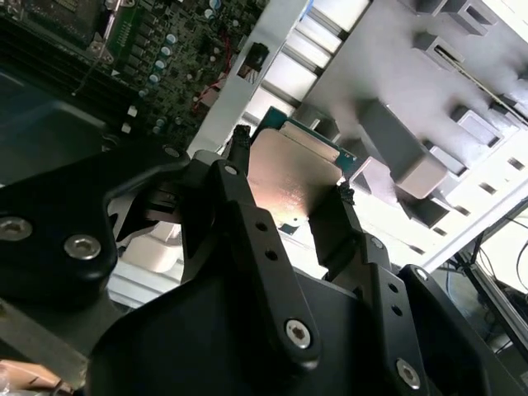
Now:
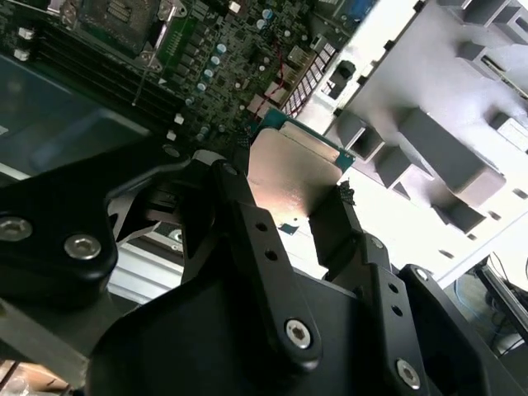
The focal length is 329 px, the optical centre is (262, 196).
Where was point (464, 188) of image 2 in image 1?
[404, 178]
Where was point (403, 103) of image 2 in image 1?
[363, 95]
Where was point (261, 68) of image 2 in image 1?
[212, 58]
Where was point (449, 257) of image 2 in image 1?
[419, 253]
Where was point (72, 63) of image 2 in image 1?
[22, 53]
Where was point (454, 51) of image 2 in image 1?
[410, 42]
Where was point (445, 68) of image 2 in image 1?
[402, 59]
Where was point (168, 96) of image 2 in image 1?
[122, 87]
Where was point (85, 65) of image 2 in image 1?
[35, 56]
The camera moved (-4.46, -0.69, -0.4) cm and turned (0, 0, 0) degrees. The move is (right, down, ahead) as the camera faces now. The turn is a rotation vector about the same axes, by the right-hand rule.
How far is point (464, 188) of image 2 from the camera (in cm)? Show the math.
Same point in image 1: (404, 178)
Lens distortion: small
With the camera's turn undone = (404, 178) rotated by (0, 0, 0) degrees = (404, 178)
Parallax in x = 404 - 464 = -60 px
Pixels from centre = 404 - 262 = 142 px
Depth = (focal length × move right - pixels from centre × move ahead) / parallax = (329 × (-4.46) - 142 × (-0.4)) / (-60) = (-1467.34 - (-56.8)) / (-60) = -1410.54 / (-60) = 23.5 cm
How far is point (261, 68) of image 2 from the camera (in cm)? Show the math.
Same point in image 1: (212, 58)
Lens distortion: small
With the camera's turn undone = (212, 58) rotated by (0, 0, 0) degrees = (212, 58)
Parallax in x = 212 - 261 = -49 px
Pixels from centre = 212 - 262 = -50 px
Depth = (focal length × move right - pixels from centre × move ahead) / parallax = (329 × (-4.46) - (-50) × (-0.4)) / (-49) = (-1467.34 - 20) / (-49) = -1487.34 / (-49) = 30.4 cm
